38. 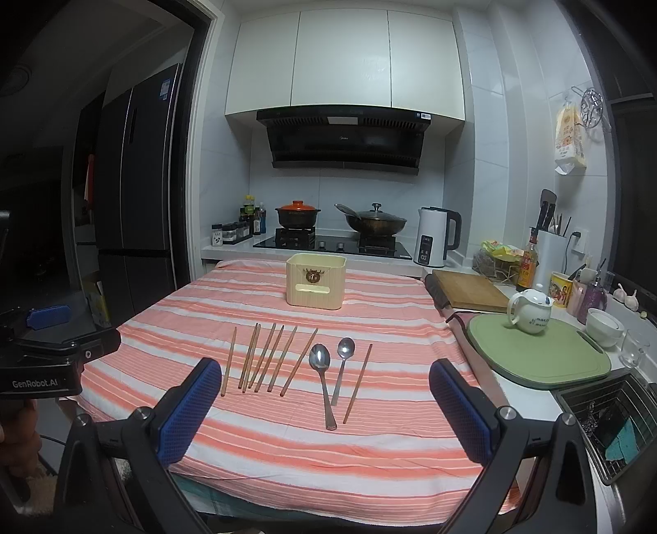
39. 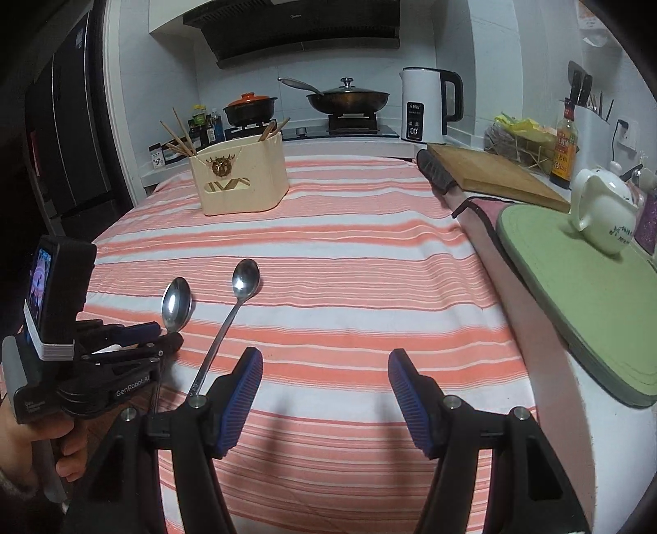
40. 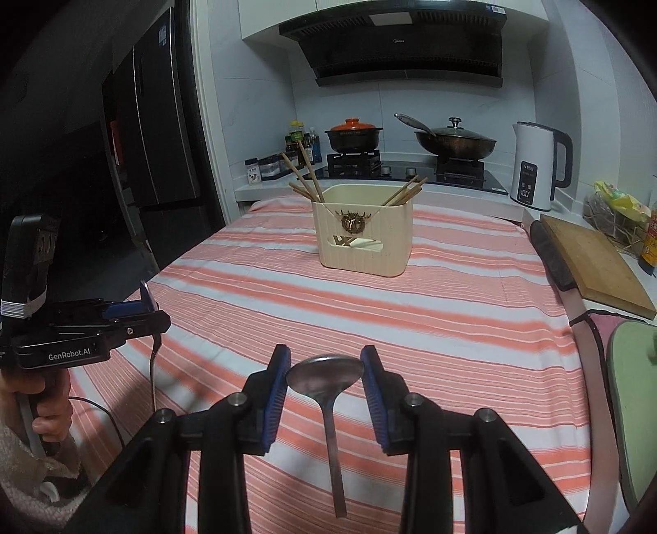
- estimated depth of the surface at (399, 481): 16.3 cm.
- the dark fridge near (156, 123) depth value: 82.6 cm.
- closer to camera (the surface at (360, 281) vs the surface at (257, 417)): The surface at (257, 417).
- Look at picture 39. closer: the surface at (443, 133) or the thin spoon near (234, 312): The thin spoon near (234, 312).
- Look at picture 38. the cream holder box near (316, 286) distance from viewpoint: 69.1 cm.
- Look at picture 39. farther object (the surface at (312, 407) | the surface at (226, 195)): The surface at (226, 195).
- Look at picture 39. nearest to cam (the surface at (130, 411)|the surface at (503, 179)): The surface at (130, 411).
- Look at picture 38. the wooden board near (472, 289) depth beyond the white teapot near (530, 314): 27.3 cm.
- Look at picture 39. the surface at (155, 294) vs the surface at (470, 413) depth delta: 20.5 cm.
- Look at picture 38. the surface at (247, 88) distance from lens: 100.9 cm.
